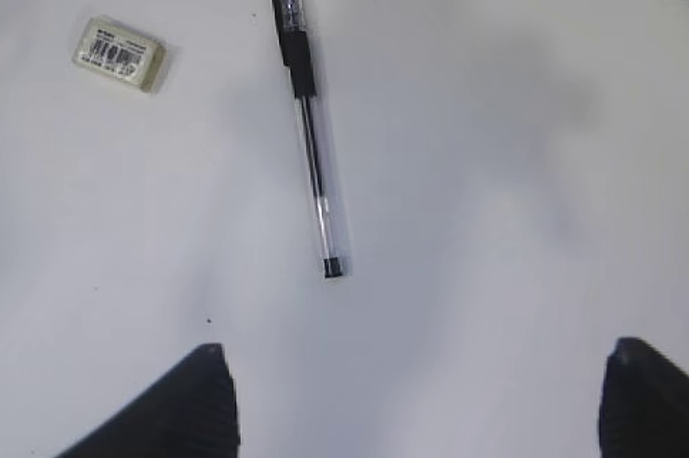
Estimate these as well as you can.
Let's figure out how wide the eraser at pixel (118, 53) is.
=> around 2.4 cm
Distance of the pen at pixel (306, 114) from the lens?
=> around 31.9 cm
How far from the camera would you say the eraser at pixel (118, 53) is?
=> around 31.3 cm
How far apart are the pen at pixel (306, 114) and the eraser at pixel (118, 53) in real space, point to point?
=> around 8.7 cm
